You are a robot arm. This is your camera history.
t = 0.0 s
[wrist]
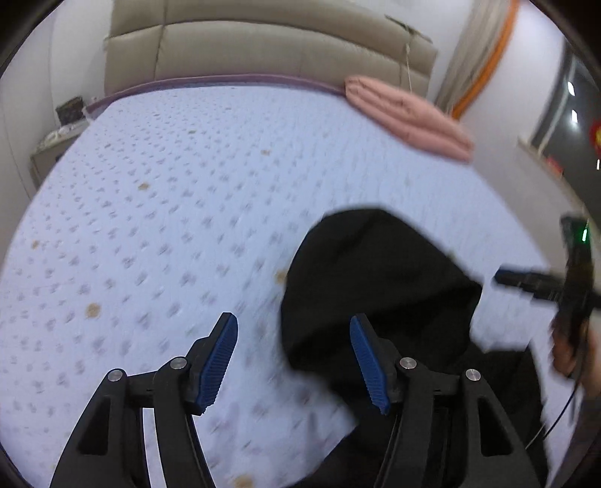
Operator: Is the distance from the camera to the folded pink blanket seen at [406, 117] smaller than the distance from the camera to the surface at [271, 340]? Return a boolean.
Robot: False
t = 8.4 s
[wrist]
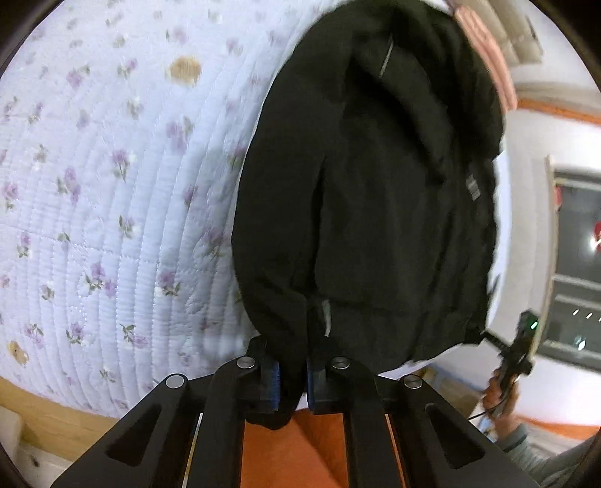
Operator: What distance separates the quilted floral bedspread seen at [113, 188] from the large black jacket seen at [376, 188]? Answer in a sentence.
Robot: In the real scene, the quilted floral bedspread seen at [113, 188] and the large black jacket seen at [376, 188] are separated by 0.177 meters, point to point.
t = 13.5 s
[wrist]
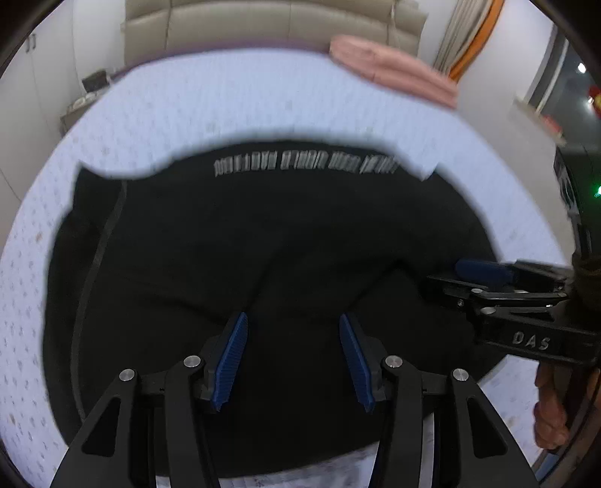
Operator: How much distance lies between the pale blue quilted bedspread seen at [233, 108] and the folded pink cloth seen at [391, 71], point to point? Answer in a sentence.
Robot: A straight line from the pale blue quilted bedspread seen at [233, 108] to the folded pink cloth seen at [391, 71] would be 0.807 meters long.
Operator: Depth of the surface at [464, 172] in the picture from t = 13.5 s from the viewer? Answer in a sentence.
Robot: The distance between the lens and the surface at [464, 172] in the picture from t = 13.5 s is 0.470 meters.
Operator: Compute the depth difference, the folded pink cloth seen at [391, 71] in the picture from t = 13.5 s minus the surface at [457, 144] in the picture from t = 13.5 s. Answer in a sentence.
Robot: Subtracting the depth of the surface at [457, 144] in the picture from t = 13.5 s from that of the folded pink cloth seen at [391, 71] in the picture from t = 13.5 s gives 0.151 meters.
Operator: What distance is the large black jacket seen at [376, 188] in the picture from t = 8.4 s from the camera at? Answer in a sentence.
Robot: The image puts the large black jacket seen at [376, 188] in the picture from t = 8.4 s at a depth of 0.165 meters.
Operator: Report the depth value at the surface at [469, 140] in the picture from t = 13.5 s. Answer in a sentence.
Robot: The surface at [469, 140] in the picture from t = 13.5 s is at a depth of 0.665 meters.
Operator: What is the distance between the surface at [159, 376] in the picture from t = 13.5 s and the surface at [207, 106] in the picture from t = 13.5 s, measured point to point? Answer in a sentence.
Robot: Taking depth into account, the surface at [159, 376] in the picture from t = 13.5 s and the surface at [207, 106] in the picture from t = 13.5 s are 0.554 meters apart.
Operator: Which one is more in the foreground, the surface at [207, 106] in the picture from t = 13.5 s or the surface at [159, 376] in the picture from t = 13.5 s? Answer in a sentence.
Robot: Measured from the camera, the closer of the surface at [207, 106] in the picture from t = 13.5 s and the surface at [159, 376] in the picture from t = 13.5 s is the surface at [159, 376] in the picture from t = 13.5 s.
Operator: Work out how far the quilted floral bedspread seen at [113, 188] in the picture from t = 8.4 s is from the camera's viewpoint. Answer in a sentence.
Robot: The depth of the quilted floral bedspread seen at [113, 188] in the picture from t = 8.4 s is 0.092 meters.
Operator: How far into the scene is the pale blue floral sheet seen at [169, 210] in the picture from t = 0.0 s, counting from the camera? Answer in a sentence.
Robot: The image puts the pale blue floral sheet seen at [169, 210] in the picture from t = 0.0 s at a depth of 0.284 meters.
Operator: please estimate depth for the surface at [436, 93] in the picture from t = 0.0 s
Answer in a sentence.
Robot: The distance between the camera and the surface at [436, 93] in the picture from t = 0.0 s comes out to 1.359 meters.
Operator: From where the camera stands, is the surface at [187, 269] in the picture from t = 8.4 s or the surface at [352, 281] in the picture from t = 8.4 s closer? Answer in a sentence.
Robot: When the surface at [187, 269] in the picture from t = 8.4 s and the surface at [352, 281] in the picture from t = 8.4 s are compared by distance to the camera, the closer is the surface at [187, 269] in the picture from t = 8.4 s.
